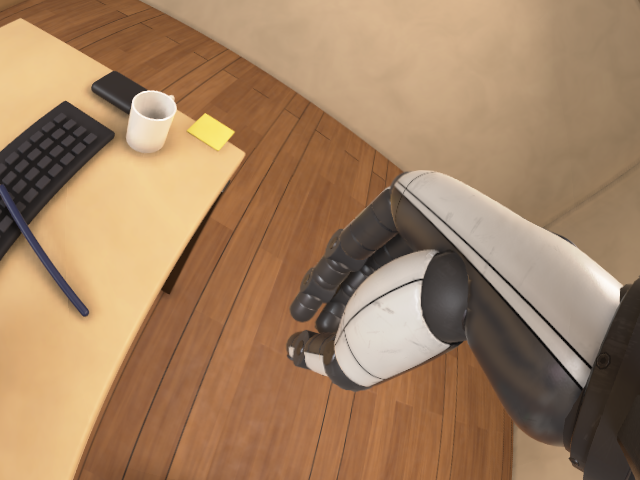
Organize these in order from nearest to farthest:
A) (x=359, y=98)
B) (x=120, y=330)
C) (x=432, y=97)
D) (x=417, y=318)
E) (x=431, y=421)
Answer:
(x=417, y=318) < (x=120, y=330) < (x=431, y=421) < (x=432, y=97) < (x=359, y=98)

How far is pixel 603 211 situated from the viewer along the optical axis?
220.9 cm

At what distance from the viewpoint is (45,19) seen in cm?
132.4

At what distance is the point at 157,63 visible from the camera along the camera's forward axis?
1.748 metres

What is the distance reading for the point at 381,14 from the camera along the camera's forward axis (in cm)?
187.9

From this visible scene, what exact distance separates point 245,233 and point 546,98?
8.013 feet

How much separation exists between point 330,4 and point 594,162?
263.8cm

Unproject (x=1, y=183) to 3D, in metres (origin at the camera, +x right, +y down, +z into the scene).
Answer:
(-0.530, -0.094, 0.348)

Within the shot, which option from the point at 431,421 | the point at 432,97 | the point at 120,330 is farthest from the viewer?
the point at 432,97

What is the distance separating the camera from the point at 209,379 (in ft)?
3.633

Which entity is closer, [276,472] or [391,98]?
[276,472]

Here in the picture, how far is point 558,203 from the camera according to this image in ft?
8.501

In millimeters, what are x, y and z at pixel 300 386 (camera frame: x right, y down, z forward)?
(-84, 633, 1304)

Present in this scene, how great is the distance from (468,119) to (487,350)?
8.853 ft

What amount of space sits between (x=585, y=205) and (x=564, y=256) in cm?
348.9

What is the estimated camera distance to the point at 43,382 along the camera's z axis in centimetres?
29.8

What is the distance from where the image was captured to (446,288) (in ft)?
0.311

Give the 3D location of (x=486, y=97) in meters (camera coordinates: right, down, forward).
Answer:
(1.294, -1.107, 2.126)

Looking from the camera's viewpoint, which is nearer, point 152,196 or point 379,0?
point 152,196

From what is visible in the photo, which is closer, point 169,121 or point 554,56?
point 169,121

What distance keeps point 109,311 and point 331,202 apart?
169.5 cm

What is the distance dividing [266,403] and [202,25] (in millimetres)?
2715

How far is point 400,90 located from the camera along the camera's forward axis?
2.285 metres
